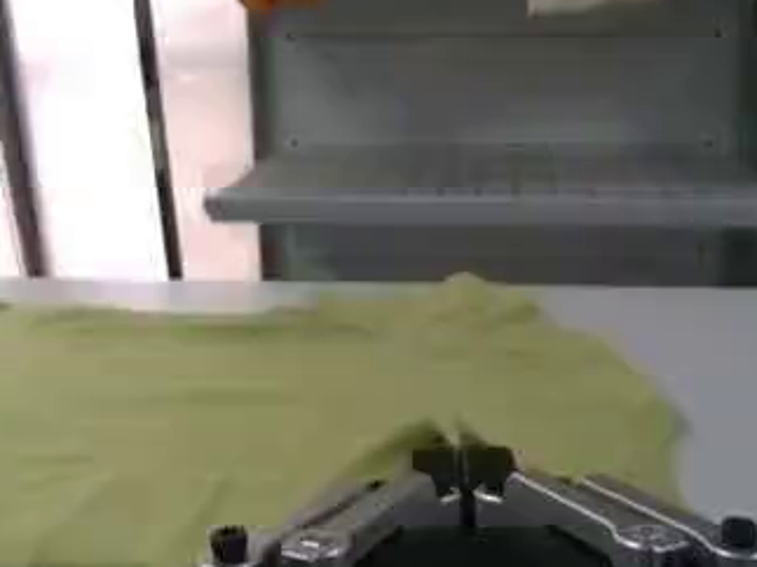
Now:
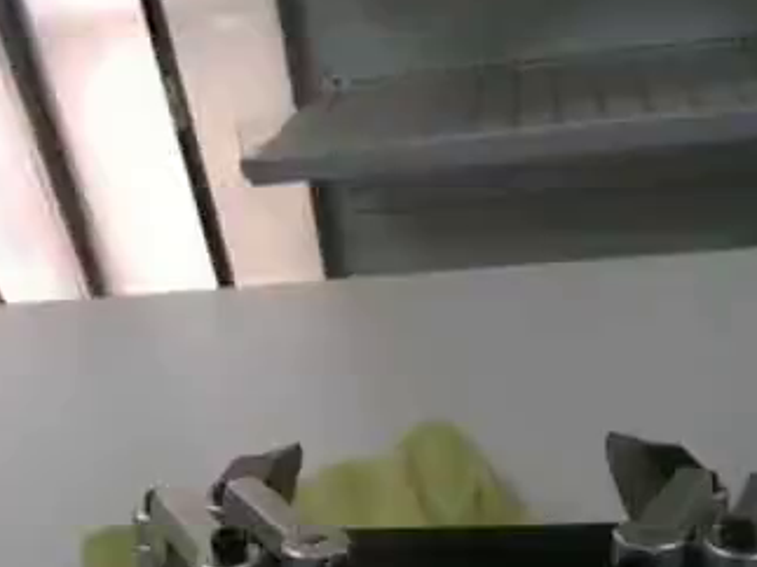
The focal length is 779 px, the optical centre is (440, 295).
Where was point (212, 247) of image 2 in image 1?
[171, 269]
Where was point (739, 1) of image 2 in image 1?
[639, 117]
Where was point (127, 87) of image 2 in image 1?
[102, 126]
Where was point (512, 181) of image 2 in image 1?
[438, 246]
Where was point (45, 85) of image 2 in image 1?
[24, 115]
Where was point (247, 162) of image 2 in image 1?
[209, 202]
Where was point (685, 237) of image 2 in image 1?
hidden
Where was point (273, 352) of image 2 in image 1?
[232, 322]
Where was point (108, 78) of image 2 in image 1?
[85, 115]
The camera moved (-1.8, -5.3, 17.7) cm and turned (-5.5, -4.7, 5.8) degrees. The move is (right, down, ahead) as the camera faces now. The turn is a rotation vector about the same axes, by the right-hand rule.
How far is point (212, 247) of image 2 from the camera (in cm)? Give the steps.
Same point in image 1: (171, 269)
Lens distortion: small
Without the rotation = (171, 269) rotated by (5.5, 4.7, -5.8) degrees = (234, 219)
Parallax in y = 219 - 247 = -28 px
Pixels from centre = 219 - 295 = -76 px
Depth = (focal length * move down - pixels from centre * move ahead) / parallax = (779 * (-5.3) - (-76) * 17.7) / (-28) = (-4128.7 - (-1345.2)) / (-28) = -2783.5 / (-28) = 99.4 cm
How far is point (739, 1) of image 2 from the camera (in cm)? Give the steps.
Same point in image 1: (639, 117)
Lens distortion: small
Without the rotation = (639, 117) rotated by (5.5, 4.7, -5.8) degrees = (691, 7)
Parallax in x = 691 - 739 = -48 px
Pixels from centre = 691 - 440 = 251 px
Depth = (focal length * move right - pixels from centre * move ahead) / parallax = (779 * (-1.8) - 251 * 17.7) / (-48) = (-1402.2 - 4442.7) / (-48) = -5844.9 / (-48) = 121.8 cm
